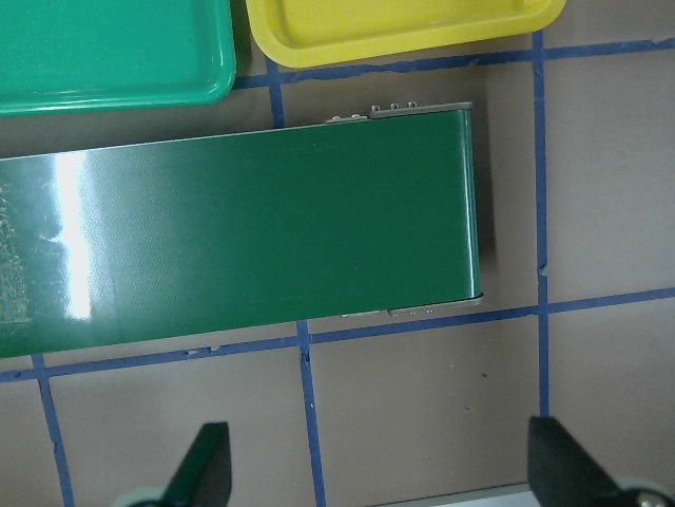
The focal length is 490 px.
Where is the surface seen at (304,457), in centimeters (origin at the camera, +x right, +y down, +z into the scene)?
(-3.6, 20.6, 49.6)

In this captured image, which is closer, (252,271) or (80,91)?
(252,271)

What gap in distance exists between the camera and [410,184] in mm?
382

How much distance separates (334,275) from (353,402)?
0.17m

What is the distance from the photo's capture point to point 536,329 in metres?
0.49

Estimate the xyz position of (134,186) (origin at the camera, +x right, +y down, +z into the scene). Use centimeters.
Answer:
(-15.3, -5.0, 36.6)

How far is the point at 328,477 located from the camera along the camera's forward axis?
1.650 feet

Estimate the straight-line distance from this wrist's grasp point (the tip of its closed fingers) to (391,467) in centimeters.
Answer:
38.5

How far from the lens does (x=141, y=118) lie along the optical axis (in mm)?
421

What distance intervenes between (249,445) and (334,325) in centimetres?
14.9

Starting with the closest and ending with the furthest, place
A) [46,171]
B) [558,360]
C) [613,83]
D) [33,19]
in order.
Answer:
[46,171] → [33,19] → [613,83] → [558,360]

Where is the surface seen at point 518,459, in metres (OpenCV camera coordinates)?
(0.189, 0.218, 0.518)

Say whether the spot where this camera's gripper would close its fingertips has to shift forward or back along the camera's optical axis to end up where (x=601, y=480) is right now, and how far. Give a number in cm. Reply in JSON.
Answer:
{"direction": "back", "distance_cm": 4.9}

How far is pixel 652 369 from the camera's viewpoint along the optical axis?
1.675 feet

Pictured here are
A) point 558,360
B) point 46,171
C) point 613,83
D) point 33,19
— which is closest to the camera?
point 46,171

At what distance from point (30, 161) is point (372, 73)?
0.28 meters

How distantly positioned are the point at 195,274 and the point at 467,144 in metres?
0.23

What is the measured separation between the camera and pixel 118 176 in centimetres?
36.4

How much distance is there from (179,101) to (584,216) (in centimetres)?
38.2

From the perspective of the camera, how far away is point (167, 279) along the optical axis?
0.38 metres

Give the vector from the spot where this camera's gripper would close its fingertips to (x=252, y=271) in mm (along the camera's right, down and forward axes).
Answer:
(-80, -43, 223)

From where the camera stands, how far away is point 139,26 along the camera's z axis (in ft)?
1.33

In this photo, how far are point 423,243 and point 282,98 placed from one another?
0.577ft

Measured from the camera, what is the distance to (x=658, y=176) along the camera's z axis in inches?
18.49

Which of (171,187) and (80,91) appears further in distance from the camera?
(80,91)

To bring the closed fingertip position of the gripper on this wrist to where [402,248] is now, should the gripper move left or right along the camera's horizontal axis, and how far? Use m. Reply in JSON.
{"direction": "right", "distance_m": 0.038}

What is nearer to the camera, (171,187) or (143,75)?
(171,187)
